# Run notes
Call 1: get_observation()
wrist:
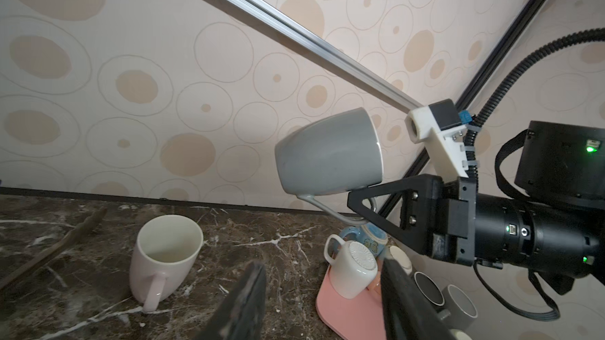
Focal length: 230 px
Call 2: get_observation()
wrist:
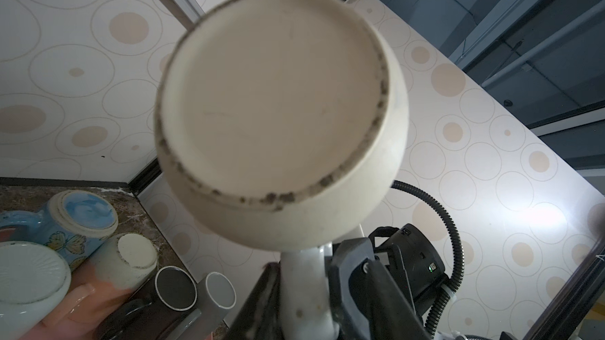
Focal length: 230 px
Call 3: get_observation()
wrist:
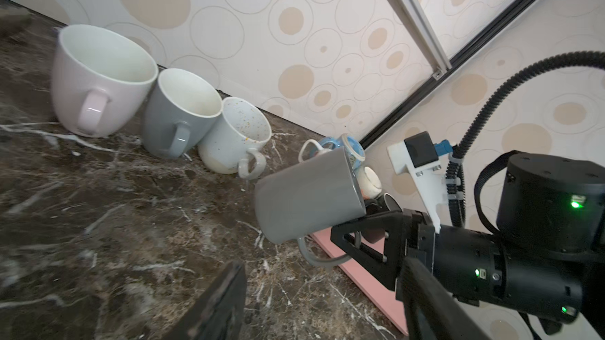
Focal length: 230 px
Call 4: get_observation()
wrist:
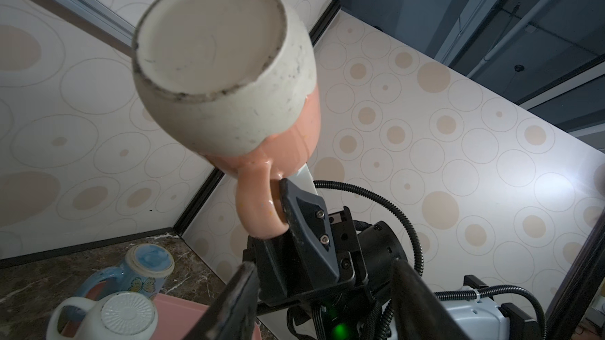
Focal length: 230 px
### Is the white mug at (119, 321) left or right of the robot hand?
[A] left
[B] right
A

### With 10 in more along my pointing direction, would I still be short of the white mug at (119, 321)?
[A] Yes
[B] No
B

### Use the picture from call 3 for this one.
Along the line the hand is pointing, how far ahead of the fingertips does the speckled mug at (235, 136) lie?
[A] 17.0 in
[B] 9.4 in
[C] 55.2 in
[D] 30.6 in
B

